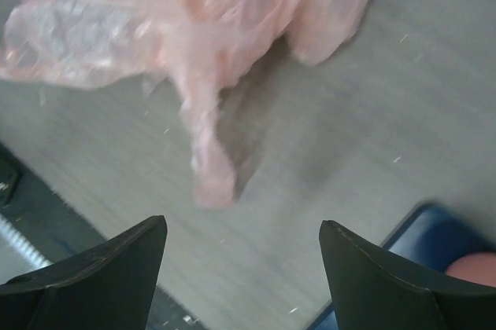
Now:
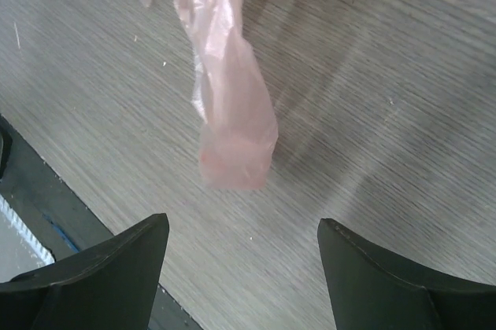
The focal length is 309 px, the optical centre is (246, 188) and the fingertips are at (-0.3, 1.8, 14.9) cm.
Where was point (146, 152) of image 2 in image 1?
[149, 185]
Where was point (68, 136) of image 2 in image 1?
[81, 173]
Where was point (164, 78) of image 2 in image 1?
[167, 140]
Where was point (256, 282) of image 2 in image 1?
[231, 272]
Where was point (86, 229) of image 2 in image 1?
[89, 244]
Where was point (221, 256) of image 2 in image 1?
[204, 255]
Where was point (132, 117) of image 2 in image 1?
[139, 162]
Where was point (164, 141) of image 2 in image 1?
[164, 179]
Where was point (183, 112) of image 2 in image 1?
[181, 162]
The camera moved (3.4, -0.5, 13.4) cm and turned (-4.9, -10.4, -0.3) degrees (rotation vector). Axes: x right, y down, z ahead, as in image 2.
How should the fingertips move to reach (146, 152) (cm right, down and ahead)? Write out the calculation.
Same point in image 1: (149, 185)
Lens distortion: small
Corrected for the turn = (149, 185) rotated by (4.9, 10.4, 0.3) degrees = (208, 159)
Shift in x = 208 - 146 = 62 px
Pixels from centre = 208 - 246 = -38 px
Depth = (focal length × move right - pixels from centre × move ahead) / shift = (309 × 3.4 - (-38) × 13.4) / 62 = (1050.6 - (-509.2)) / 62 = 1559.8 / 62 = 25.2 cm
Right of the camera = (x - centre x) × depth / focal length = (146 - 246) × 25.2 / 309 = -8.2 cm
Down from the camera = (y - centre y) × depth / focal length = (152 - 188) × 25.2 / 309 = -2.9 cm
Offset = (right, down, depth) - fingertips = (-8.2, -2.9, 25.2) - (-0.3, 1.8, 14.9) = (-7.9, -4.7, 10.3) cm
Would the fingertips close on that exact spot? no
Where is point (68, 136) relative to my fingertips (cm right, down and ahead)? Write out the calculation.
Same point in image 1: (81, 173)
Lens distortion: small
Corrected for the turn = (81, 173) rotated by (4.9, 10.4, 0.3) degrees = (147, 148)
Shift in x = 147 - 68 = 79 px
Pixels from centre = 147 - 246 = -99 px
Depth = (focal length × move right - pixels from centre × move ahead) / shift = (309 × 3.4 - (-99) × 13.4) / 79 = (1050.6 - (-1326.6)) / 79 = 2377.2 / 79 = 30.1 cm
Right of the camera ≈ -17.5 cm
Down from the camera ≈ -5.1 cm
Offset = (right, down, depth) - fingertips = (-17.5, -5.1, 30.1) - (-0.3, 1.8, 14.9) = (-17.2, -6.9, 15.2) cm
Would the fingertips close on that exact spot? no
